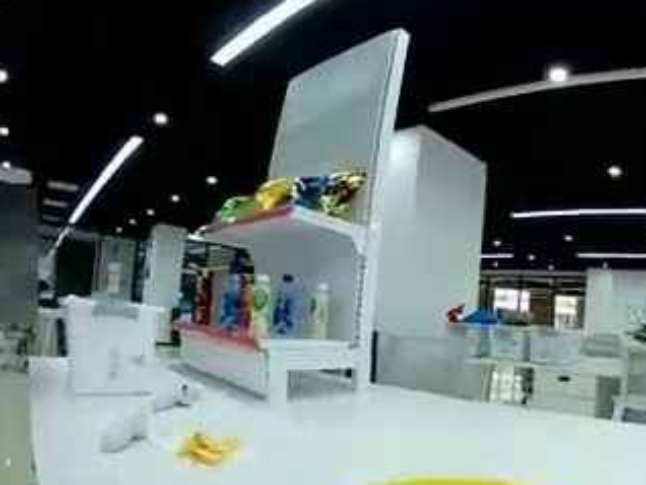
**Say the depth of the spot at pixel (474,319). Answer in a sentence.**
The z-distance from the camera to the spot at pixel (474,319) is 2.72 metres.

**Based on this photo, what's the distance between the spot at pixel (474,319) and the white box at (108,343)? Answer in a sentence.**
The 3D distance between the spot at pixel (474,319) and the white box at (108,343) comes to 2.37 metres.

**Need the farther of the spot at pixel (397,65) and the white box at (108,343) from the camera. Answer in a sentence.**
Checking the spot at pixel (397,65) against the white box at (108,343), the farther from the camera turns out to be the spot at pixel (397,65).

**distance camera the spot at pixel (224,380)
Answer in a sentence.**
The distance between the lens and the spot at pixel (224,380) is 1.32 metres.

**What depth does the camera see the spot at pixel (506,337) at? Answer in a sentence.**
The picture puts the spot at pixel (506,337) at a depth of 2.51 metres.

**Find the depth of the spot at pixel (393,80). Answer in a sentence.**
Relative to the camera, the spot at pixel (393,80) sits at a depth of 1.48 metres.

